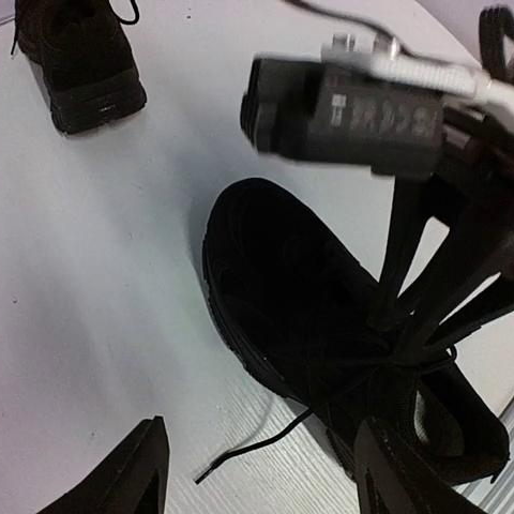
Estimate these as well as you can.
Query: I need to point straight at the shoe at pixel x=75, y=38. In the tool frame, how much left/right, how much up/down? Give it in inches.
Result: 5.7 inches to the left, 5.4 inches up
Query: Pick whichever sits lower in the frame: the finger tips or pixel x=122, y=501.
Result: pixel x=122, y=501
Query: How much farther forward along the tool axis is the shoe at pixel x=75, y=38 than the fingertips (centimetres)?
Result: 19.9 centimetres
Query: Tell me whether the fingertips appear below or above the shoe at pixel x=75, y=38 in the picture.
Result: below
